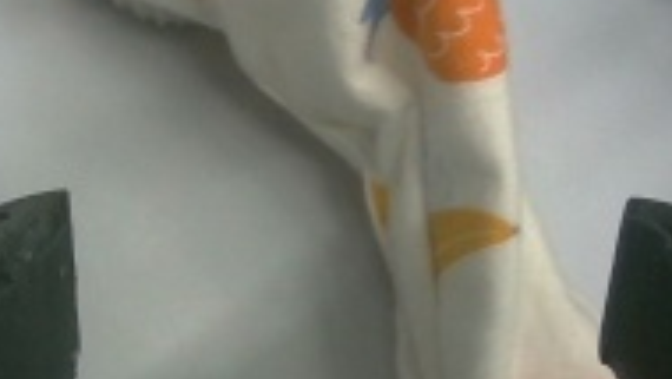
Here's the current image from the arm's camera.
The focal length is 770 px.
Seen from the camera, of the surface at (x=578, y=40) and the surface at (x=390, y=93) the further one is the surface at (x=578, y=40).
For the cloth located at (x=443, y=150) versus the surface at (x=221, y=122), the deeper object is the surface at (x=221, y=122).
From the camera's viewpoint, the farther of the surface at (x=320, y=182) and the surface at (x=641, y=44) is the surface at (x=641, y=44).
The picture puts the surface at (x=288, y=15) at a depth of 151 millimeters.
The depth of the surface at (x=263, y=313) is 162 millimeters.
